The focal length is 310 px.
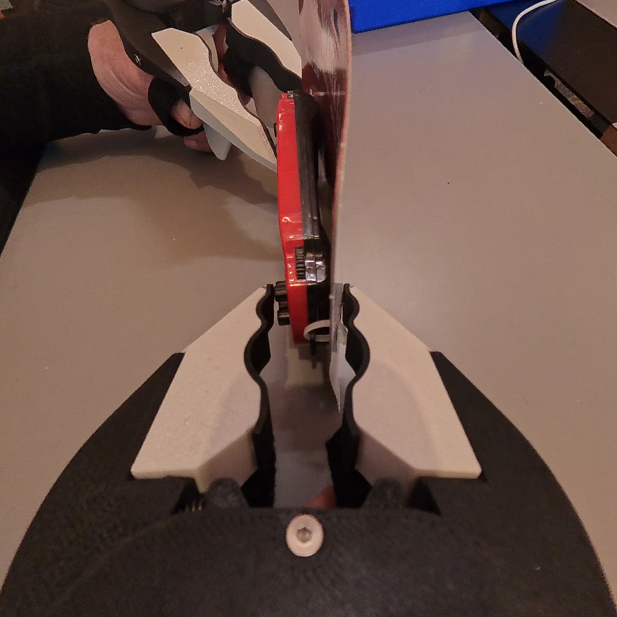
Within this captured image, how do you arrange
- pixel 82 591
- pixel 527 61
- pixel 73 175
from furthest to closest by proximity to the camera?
pixel 527 61 → pixel 73 175 → pixel 82 591

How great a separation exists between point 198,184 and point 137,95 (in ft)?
0.24

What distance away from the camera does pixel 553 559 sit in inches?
1.93

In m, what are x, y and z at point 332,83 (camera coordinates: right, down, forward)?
(0.009, -0.086, 0.124)

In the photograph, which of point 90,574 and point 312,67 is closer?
point 90,574

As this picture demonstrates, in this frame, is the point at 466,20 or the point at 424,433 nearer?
the point at 424,433

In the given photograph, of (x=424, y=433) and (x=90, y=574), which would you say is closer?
(x=90, y=574)

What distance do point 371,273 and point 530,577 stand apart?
18.6 centimetres

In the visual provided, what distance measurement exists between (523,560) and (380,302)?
0.16 metres

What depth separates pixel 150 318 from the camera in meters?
0.22

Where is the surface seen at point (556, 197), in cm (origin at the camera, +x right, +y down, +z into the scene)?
(18.3, -8.2, 23.5)

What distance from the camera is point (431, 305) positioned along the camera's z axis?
0.659ft

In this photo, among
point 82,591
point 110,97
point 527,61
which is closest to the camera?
point 82,591

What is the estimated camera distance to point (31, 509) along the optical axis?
0.535 feet

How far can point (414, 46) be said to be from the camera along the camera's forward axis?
0.37 m

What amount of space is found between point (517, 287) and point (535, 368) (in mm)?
54

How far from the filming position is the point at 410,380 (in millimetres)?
83

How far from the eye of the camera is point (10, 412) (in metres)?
0.19

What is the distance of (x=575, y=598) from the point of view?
0.04 meters

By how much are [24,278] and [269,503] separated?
0.26 m

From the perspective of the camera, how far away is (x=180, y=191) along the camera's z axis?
0.28 metres

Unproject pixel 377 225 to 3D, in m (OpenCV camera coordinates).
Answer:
(0.052, -0.062, 0.239)

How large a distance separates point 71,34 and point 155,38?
0.411ft
